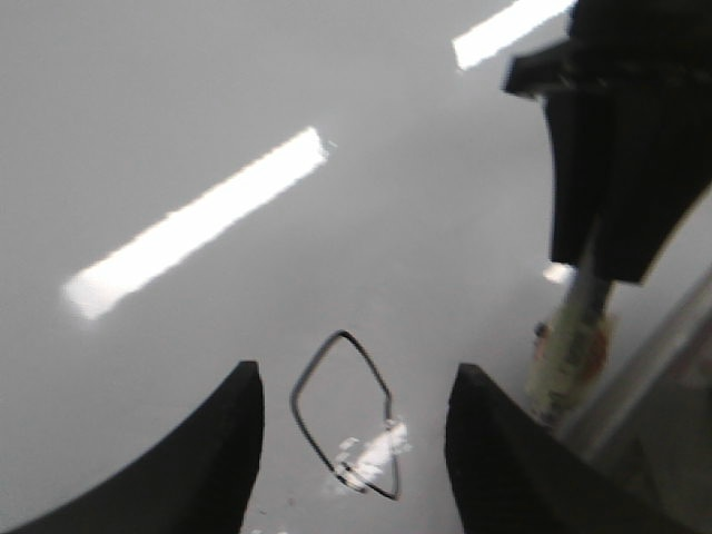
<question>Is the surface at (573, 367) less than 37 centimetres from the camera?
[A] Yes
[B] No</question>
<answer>A</answer>
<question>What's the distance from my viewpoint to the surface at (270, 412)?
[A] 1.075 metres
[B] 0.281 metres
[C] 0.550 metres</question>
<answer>B</answer>
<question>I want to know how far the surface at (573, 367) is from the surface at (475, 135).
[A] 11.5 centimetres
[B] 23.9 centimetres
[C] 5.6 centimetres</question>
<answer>B</answer>
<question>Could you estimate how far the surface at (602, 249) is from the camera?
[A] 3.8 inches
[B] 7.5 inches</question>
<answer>B</answer>
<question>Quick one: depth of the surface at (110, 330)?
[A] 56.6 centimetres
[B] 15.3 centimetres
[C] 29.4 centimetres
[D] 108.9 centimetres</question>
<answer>C</answer>
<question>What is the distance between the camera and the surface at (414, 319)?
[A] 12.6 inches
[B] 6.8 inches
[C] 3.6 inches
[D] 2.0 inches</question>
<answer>A</answer>
